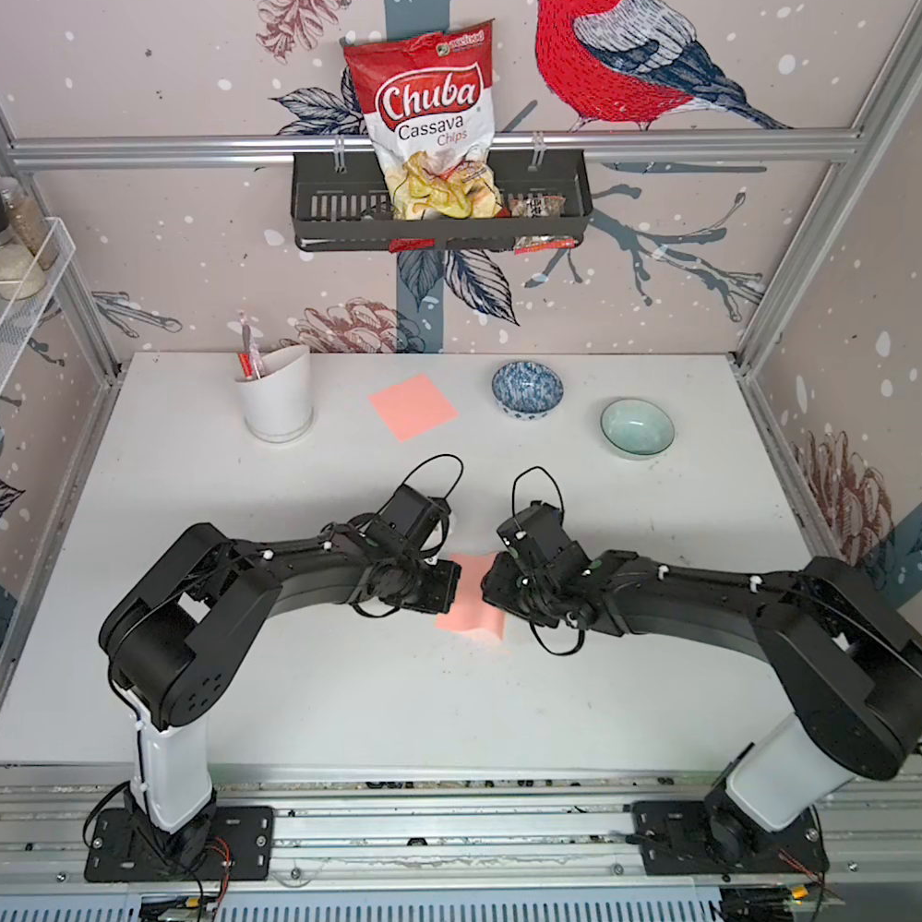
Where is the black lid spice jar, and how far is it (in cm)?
(13, 270), 84.9 cm
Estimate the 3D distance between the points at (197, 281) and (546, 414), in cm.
63.3
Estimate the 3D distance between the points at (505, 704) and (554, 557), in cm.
25.0
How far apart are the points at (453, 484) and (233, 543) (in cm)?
37.1
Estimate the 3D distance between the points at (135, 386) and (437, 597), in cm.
72.4
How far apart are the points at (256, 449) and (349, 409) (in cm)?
17.1
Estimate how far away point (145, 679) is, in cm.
49.2
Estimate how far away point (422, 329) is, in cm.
124.6
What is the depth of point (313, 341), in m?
1.256
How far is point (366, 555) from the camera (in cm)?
68.6
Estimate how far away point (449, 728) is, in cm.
83.1
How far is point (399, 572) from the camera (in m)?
0.742
